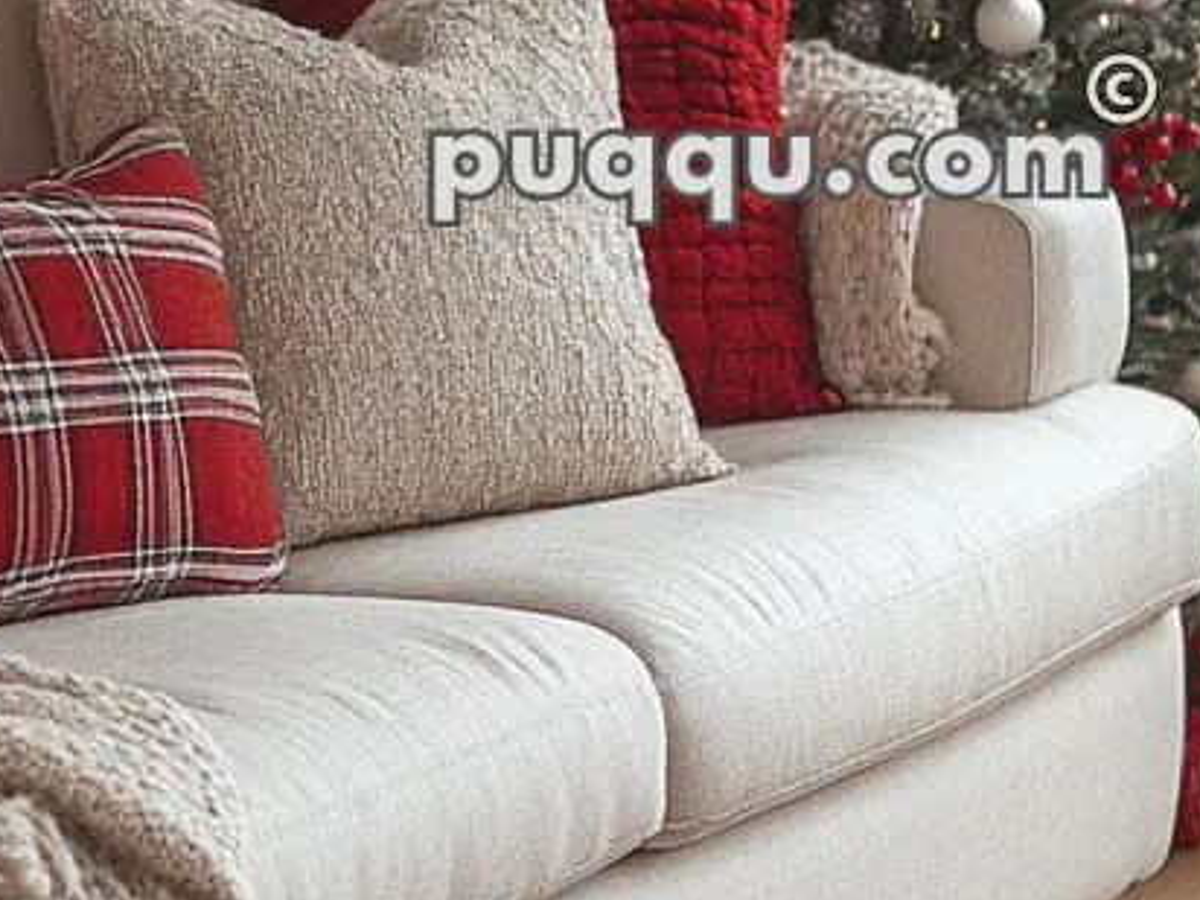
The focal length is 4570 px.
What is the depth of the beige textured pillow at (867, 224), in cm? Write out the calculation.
Endpoints: (867, 65), (867, 409)
True size: about 28.5 cm
Apparent size = 409 - 65 = 344 px
Depth = focal length * true size / apparent size = 4570 * 28.5 / 344 = 378.6 cm
